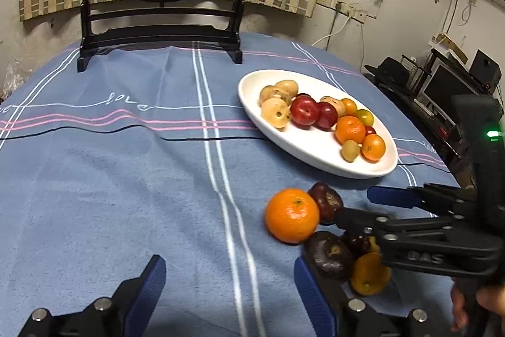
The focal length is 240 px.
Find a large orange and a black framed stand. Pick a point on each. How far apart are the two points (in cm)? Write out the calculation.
Large orange: at (291, 214), depth ≈ 17.7 cm
Black framed stand: at (179, 33), depth ≈ 42.3 cm
Gap across the image ≈ 41.2 cm
Depth gap = 42.3 - 17.7 = 24.6 cm
Distance = √(gap across the image² + depth gap²) = √(41.2² + 24.6²) = 48.0 cm
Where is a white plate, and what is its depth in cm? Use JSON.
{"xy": [317, 155], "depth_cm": 22.4}
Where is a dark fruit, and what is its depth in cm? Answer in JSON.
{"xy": [329, 253], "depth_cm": 17.2}
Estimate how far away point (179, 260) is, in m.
0.170
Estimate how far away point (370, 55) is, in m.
1.073
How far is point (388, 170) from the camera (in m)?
0.241
